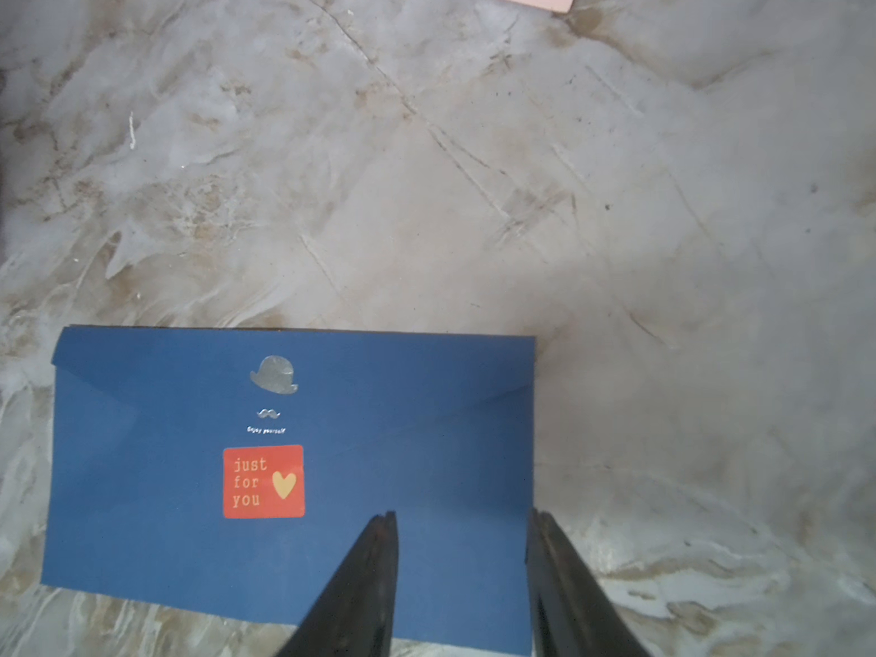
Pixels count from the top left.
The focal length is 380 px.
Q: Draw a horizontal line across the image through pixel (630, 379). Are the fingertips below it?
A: Yes.
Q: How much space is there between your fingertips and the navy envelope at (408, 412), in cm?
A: The navy envelope at (408, 412) is located 6.1 cm from the end effector's fingertips.
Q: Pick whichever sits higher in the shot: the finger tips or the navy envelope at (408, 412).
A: In the shot, the navy envelope at (408, 412) appears higher than the finger tips.
